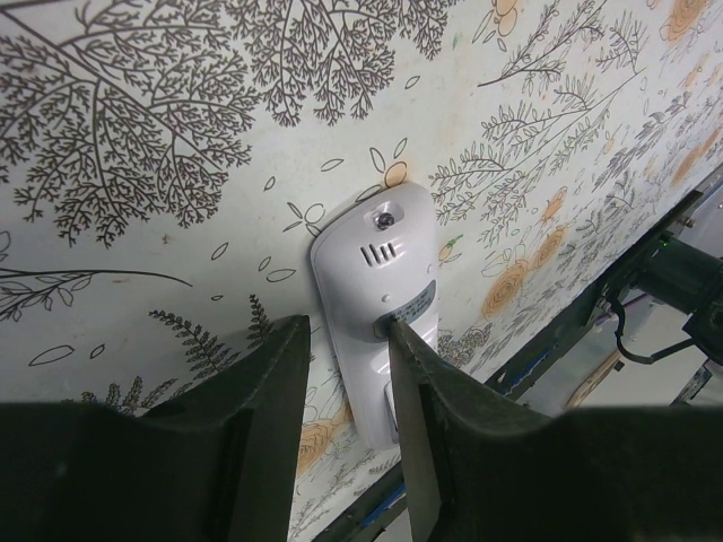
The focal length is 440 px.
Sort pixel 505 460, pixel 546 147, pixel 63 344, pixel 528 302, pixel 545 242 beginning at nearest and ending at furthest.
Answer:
pixel 505 460
pixel 63 344
pixel 546 147
pixel 545 242
pixel 528 302

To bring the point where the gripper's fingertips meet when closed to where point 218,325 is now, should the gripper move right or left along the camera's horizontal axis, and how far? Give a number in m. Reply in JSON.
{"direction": "left", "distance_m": 0.037}

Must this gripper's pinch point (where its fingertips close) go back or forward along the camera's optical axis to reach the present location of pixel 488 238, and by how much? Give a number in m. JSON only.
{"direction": "forward", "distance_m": 0.059}

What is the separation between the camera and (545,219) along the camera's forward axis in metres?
0.241

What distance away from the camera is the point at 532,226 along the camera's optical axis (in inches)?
9.23

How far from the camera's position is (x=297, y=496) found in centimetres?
22.7

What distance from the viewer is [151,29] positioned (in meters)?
0.077

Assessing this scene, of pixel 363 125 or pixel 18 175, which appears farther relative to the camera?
pixel 363 125

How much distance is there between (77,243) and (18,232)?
1.0 cm

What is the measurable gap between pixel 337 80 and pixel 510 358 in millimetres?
292

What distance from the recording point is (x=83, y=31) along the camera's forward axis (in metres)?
0.071

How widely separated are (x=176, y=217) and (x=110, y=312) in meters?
0.027

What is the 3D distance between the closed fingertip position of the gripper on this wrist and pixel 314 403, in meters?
0.054

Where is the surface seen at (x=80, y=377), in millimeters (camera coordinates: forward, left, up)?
(106, 66, -25)

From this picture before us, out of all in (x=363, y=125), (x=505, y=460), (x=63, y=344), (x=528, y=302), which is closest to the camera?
(x=505, y=460)

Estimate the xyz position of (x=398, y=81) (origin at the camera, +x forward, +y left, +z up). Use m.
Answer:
(0.120, -0.012, 0.053)

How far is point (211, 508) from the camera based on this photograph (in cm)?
5.7

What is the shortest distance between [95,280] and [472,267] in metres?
0.164

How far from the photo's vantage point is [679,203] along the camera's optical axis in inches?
18.59

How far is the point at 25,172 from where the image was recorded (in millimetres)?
77

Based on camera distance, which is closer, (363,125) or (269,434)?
(269,434)

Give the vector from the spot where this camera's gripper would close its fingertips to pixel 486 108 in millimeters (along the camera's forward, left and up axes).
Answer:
(4, -48, 76)

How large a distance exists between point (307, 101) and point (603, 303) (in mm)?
428

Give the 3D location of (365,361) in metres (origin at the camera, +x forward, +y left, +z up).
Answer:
(0.162, -0.005, -0.032)

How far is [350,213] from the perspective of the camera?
13.3 cm

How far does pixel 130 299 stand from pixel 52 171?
1.36 inches

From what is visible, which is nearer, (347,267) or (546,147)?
(347,267)
